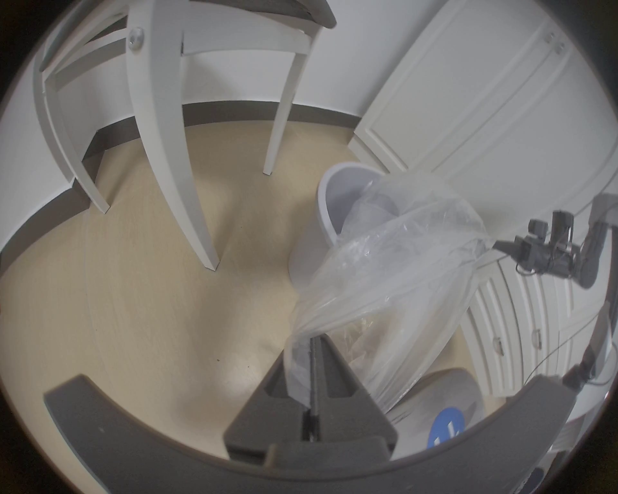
Q1. Compute the depth of the point at (377, 166) in camera coordinates. Give it in centimeters. Format: JSON
A1. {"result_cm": 69.3}

Q2. Next, the distance between the point at (160, 245) and the point at (181, 277). Give it in centimeters. Format: JSON
A2. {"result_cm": 9.6}

Q3. Camera distance of the point at (270, 354), in centimeters? Format: JSON
A3. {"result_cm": 29.8}

